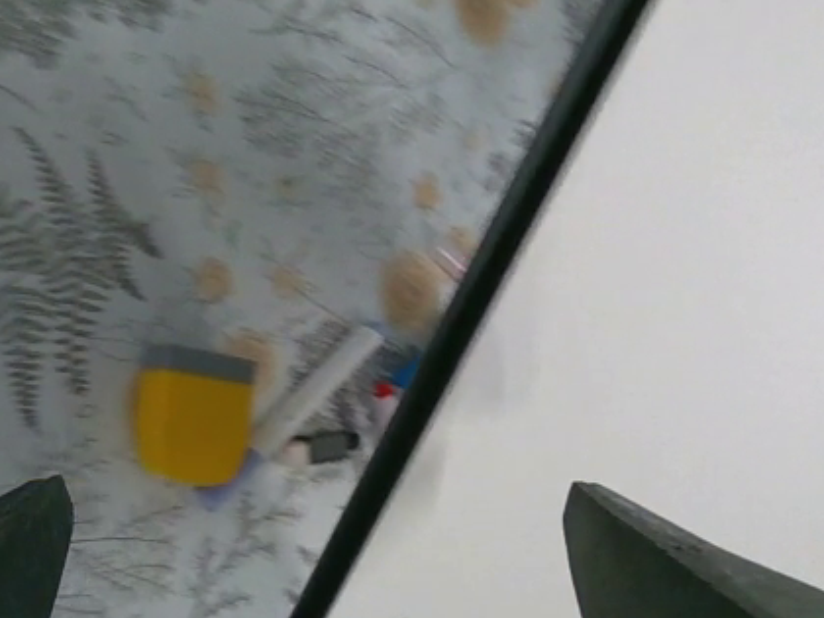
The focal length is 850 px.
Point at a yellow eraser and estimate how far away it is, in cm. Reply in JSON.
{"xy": [191, 418], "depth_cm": 32.4}
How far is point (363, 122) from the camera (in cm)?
40.8
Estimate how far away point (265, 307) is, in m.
0.373
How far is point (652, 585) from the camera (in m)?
0.111
